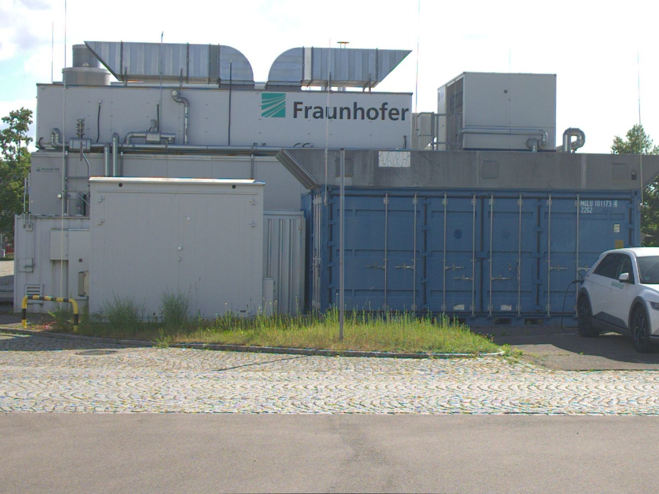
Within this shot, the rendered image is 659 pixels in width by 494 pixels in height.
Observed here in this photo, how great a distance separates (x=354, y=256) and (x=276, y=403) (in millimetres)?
11922

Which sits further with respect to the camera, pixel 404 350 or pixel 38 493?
pixel 404 350

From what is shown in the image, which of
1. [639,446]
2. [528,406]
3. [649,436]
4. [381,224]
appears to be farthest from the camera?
[381,224]

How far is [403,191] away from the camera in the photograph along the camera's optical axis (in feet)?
86.1

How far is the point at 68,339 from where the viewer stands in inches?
926

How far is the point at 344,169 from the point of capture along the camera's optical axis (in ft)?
85.7

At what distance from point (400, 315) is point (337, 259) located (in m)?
1.56

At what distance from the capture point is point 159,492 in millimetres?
8492

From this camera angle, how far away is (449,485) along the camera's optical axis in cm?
907

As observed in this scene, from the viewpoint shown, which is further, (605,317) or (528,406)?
(605,317)

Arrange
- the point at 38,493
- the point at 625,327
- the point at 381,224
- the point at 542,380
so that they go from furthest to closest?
1. the point at 381,224
2. the point at 625,327
3. the point at 542,380
4. the point at 38,493

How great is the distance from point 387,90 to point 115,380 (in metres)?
17.2

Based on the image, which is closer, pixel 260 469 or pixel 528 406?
pixel 260 469

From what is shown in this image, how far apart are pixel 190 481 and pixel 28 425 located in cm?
335

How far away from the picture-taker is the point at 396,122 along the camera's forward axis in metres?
32.6

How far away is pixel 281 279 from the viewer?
83.4 feet

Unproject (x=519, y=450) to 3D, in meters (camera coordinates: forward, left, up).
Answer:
(10.92, -1.47, -1.56)

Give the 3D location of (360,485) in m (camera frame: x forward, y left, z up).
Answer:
(9.00, -0.20, -1.51)

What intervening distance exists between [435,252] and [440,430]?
14232 mm

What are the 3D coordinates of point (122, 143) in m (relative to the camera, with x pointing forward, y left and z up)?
(31.36, 4.59, 2.28)

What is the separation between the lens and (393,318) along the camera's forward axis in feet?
86.2

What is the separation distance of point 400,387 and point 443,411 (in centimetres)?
253

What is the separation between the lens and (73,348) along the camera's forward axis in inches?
883
